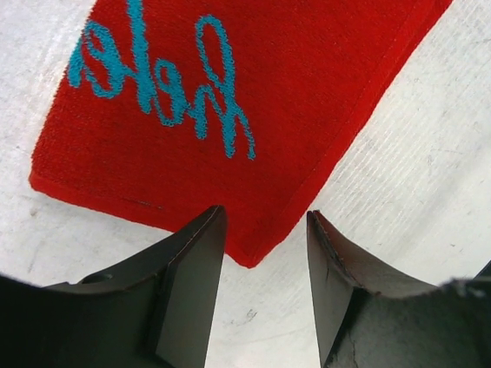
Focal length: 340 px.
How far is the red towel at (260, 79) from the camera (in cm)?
15.1
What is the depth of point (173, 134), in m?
0.154
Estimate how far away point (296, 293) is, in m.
0.215
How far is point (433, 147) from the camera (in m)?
0.198
